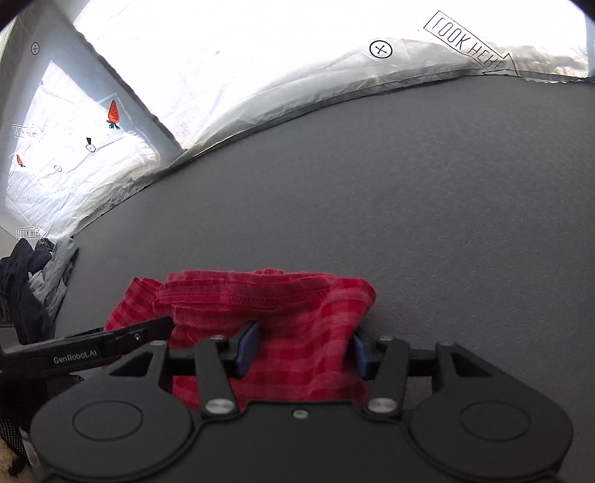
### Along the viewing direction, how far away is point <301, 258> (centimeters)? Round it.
21

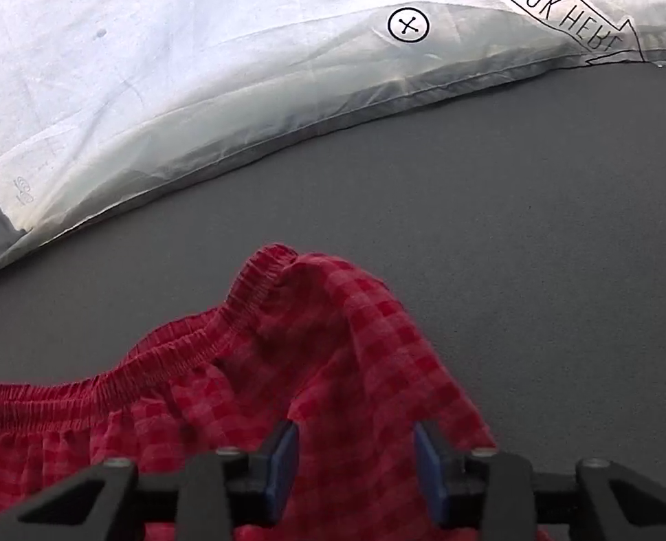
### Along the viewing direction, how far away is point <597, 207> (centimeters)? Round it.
25

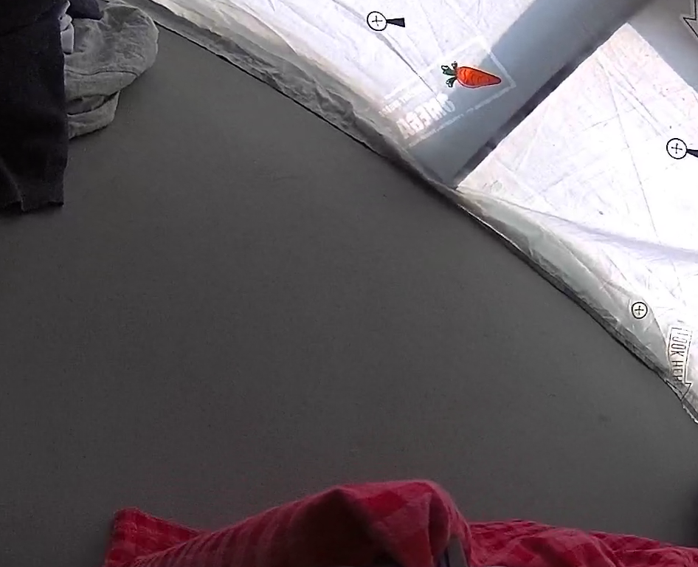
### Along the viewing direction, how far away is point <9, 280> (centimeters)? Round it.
39

